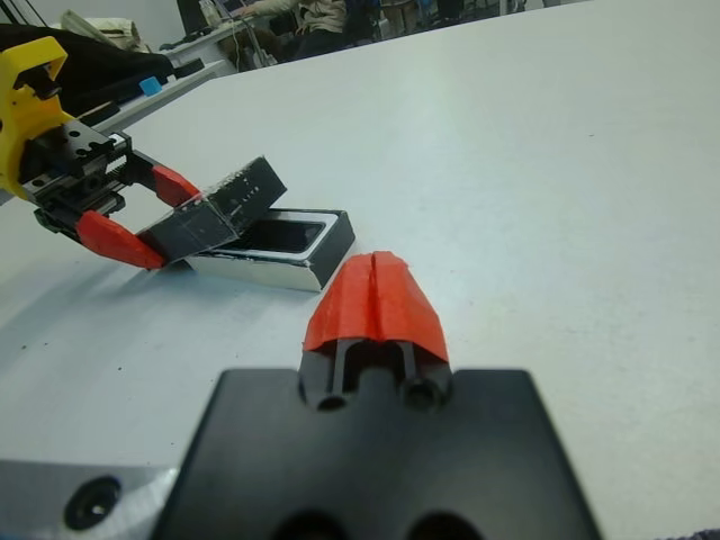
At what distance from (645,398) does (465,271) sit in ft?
0.28

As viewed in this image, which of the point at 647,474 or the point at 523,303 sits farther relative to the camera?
the point at 523,303

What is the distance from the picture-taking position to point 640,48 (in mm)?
290

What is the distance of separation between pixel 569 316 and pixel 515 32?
444mm

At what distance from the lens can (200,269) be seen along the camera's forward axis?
0.725 feet

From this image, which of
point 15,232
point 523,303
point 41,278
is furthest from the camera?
point 15,232

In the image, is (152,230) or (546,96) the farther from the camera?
(546,96)

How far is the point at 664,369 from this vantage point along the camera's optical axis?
11.1cm

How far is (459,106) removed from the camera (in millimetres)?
306

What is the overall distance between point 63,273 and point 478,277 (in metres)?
0.34

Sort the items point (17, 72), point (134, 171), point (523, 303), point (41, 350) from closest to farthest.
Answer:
point (523, 303)
point (17, 72)
point (41, 350)
point (134, 171)

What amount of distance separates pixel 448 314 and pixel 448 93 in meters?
0.28

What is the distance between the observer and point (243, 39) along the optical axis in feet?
7.42

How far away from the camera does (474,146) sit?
24.8 cm

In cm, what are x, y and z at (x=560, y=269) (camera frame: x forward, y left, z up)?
(15.1, -8.6, 1.0)

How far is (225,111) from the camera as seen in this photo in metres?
0.52

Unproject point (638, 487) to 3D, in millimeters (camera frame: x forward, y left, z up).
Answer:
(91, -74, -54)

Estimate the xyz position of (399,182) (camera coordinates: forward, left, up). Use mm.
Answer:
(242, -21, 79)

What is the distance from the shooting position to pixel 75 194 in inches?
8.76

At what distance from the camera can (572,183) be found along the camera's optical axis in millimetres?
190

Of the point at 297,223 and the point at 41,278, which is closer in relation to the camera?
the point at 297,223

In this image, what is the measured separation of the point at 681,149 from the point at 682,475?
0.608 feet

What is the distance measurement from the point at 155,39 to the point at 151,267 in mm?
2843
